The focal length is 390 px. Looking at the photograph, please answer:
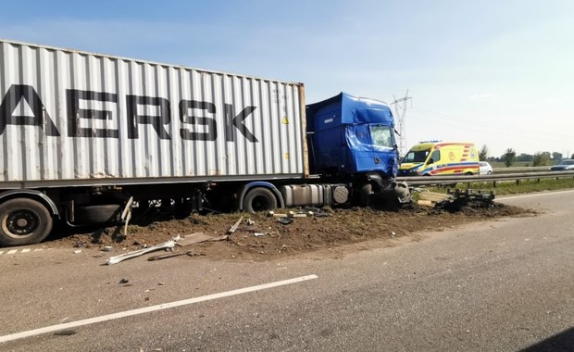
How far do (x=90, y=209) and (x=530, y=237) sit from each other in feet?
27.8

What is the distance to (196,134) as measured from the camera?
28.4 feet

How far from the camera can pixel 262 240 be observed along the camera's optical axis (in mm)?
7027

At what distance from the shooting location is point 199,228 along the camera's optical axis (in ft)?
25.7

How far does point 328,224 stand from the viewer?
8.47 meters

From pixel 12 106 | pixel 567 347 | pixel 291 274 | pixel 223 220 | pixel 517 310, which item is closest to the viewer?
pixel 567 347

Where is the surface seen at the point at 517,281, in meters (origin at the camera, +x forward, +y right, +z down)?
(4.71, 2.80, 1.27)

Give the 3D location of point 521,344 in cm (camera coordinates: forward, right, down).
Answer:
(312, 189, 135)

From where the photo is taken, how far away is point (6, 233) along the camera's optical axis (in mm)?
6801

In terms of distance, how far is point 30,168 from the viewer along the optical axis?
6.96m

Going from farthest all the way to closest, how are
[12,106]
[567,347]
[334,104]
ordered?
[334,104], [12,106], [567,347]

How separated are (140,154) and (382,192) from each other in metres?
6.80

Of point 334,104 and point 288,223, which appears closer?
point 288,223

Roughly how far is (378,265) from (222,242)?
9.17 feet

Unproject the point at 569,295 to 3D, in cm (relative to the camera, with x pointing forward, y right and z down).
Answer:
(421, 307, 129)

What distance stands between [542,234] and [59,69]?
9788 mm

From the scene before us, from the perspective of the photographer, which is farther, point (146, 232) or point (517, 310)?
point (146, 232)

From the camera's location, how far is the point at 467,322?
3547mm

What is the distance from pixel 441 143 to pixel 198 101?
56.0ft

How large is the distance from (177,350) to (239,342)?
0.49 meters

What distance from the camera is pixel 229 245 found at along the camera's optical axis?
6758mm

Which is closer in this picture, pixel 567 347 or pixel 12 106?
pixel 567 347

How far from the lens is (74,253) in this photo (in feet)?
21.0
